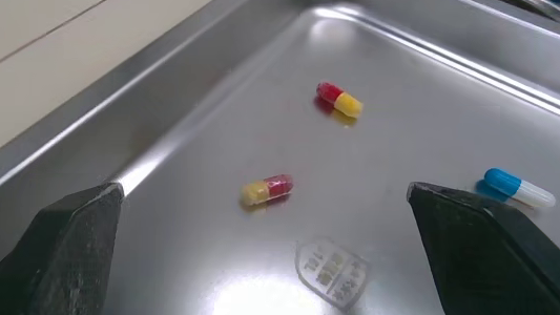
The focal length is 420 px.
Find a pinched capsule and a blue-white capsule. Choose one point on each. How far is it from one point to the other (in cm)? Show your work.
Pinched capsule: at (269, 188), depth ≈ 14.1 cm
Blue-white capsule: at (510, 185), depth ≈ 14.6 cm
Difference across the image ≈ 8.6 cm
Depth difference = 14.6 − 14.1 = 0.5 cm
Distance = √(difference across the image² + depth difference²) = √(8.6² + 0.5²) = 8.6 cm
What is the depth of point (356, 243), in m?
0.136
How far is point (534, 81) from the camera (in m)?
0.187
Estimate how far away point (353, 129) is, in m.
0.168
